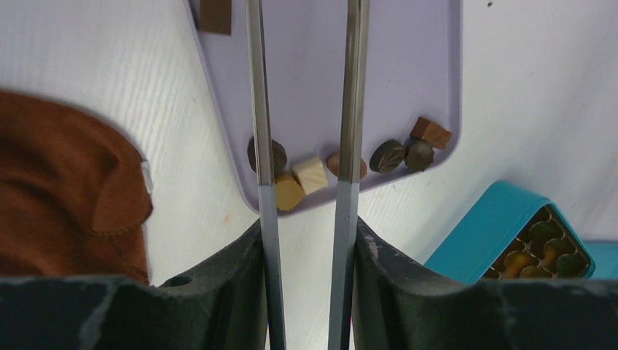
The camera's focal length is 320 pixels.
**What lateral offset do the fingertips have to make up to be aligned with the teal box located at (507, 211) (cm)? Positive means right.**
+21.0

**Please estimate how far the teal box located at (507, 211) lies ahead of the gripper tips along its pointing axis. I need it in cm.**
10.2

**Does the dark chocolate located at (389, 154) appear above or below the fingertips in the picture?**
Above

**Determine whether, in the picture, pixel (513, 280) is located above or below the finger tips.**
Below

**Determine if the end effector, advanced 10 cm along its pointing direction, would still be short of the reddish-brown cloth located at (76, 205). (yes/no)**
No

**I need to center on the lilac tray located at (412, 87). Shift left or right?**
right

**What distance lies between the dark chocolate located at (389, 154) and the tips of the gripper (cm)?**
16.0

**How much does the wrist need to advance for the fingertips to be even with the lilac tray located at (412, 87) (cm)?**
16.5

